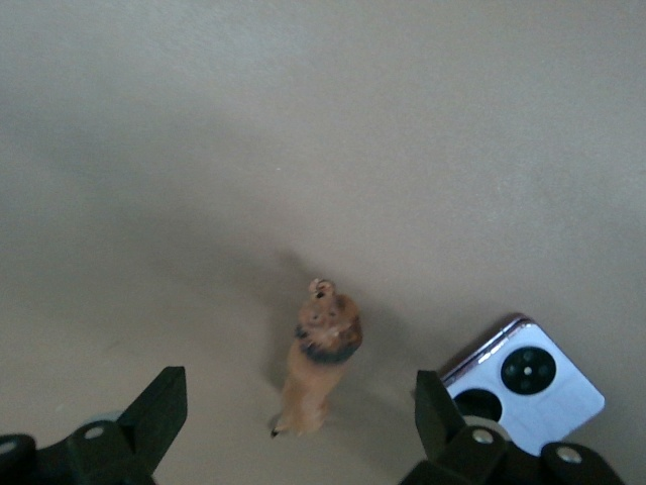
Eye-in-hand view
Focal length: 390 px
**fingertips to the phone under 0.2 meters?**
yes

